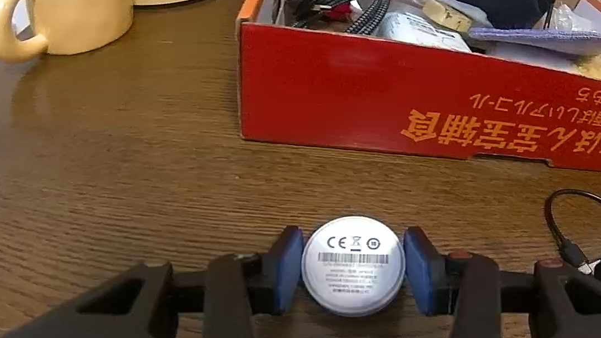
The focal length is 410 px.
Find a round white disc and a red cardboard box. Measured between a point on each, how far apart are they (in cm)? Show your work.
Round white disc: pixel (353, 271), depth ~ 14.0 cm
Red cardboard box: pixel (464, 111), depth ~ 21.5 cm
Offset in the image plane ~ 8.5 cm
Depth offset = 21.5 - 14.0 = 7.5 cm
Total distance = sqrt(offset in the image plane**2 + depth offset**2) = sqrt(8.5**2 + 7.5**2) = 11.3 cm
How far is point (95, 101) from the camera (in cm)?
23.5
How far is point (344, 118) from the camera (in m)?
0.217
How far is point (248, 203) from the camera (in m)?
0.195
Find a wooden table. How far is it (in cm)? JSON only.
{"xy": [103, 183], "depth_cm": 18.6}
